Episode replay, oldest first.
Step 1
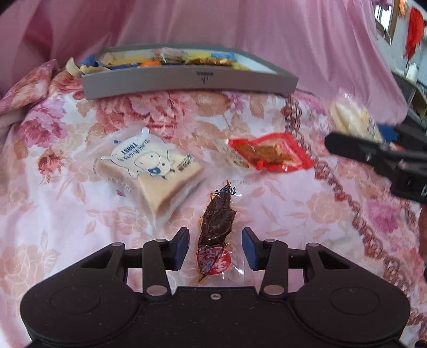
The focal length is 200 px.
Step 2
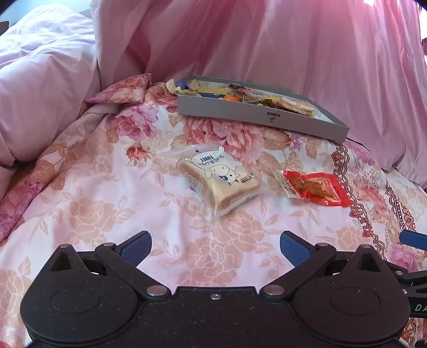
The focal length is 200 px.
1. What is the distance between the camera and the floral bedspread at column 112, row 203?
Approximately 22.6 centimetres.
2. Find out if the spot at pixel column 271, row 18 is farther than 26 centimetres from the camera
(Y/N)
Y.
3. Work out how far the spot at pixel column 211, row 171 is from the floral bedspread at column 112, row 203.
Approximately 13.9 centimetres.
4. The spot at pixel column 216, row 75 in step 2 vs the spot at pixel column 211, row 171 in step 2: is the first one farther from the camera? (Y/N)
Y.
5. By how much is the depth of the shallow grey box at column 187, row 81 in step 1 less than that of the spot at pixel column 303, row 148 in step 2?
10.8 centimetres.
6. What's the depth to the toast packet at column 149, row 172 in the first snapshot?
Approximately 19.3 centimetres.
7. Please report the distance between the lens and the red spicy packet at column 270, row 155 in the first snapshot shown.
Approximately 27.4 centimetres.
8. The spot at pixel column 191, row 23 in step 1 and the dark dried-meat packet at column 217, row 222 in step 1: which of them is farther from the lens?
The spot at pixel column 191, row 23 in step 1.
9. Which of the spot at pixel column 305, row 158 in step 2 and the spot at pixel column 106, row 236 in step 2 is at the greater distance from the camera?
The spot at pixel column 305, row 158 in step 2.
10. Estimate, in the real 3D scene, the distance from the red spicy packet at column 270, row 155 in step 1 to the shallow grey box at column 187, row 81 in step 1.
Approximately 15.3 centimetres.
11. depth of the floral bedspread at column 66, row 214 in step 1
Approximately 15.8 centimetres.
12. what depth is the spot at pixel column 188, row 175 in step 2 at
Approximately 27.7 centimetres.
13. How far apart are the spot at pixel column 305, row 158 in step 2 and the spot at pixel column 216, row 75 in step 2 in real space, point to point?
Approximately 34.1 centimetres.
